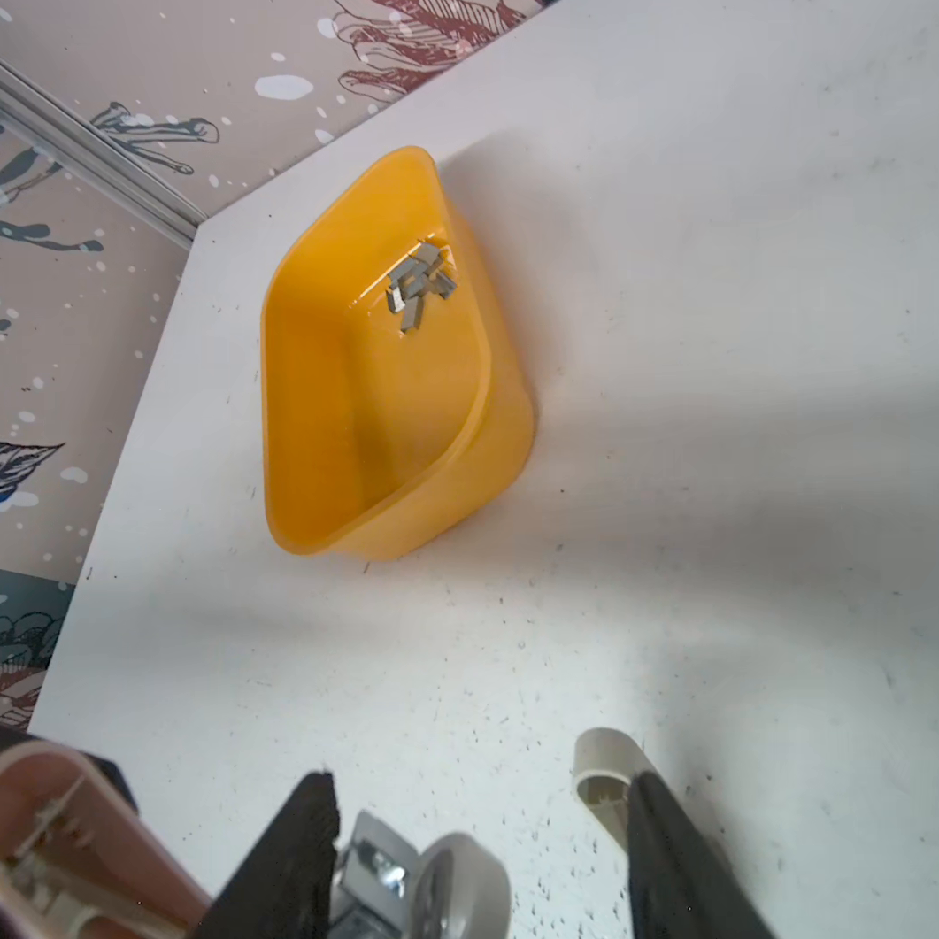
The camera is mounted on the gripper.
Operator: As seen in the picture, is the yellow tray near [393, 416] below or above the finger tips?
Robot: above
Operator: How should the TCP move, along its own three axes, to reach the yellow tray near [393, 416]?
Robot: left by 2.2 inches; down by 2.8 inches; forward by 12.4 inches
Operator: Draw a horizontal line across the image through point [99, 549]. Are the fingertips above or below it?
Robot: below
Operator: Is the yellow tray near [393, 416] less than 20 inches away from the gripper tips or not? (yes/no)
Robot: yes
